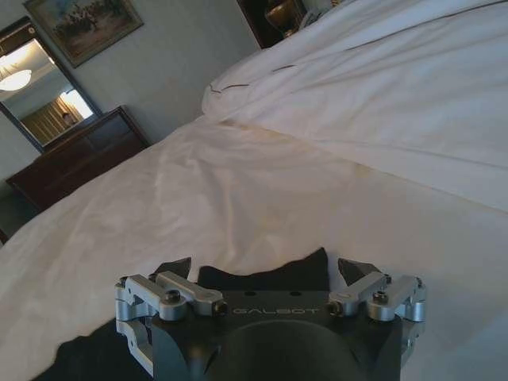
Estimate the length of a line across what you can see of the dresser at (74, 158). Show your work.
Actual size ≈ 115.6 cm
Edge pixels: (20, 192), (135, 122)
Size in the image = √((135 − 20)² + (192 − 122)²) = 135 px
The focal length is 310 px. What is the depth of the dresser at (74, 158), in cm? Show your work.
Distance = focal length × actual size ÷ size in the image = 310 × 115.6 ÷ 135 = 265.5 cm
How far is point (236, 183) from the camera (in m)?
0.495
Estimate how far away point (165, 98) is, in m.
3.241
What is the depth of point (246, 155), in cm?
59.9
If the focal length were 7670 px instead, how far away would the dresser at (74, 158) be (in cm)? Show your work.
Distance = focal length × actual size ÷ size in the image = 7670 × 115.6 ÷ 135 = 6567.8 cm
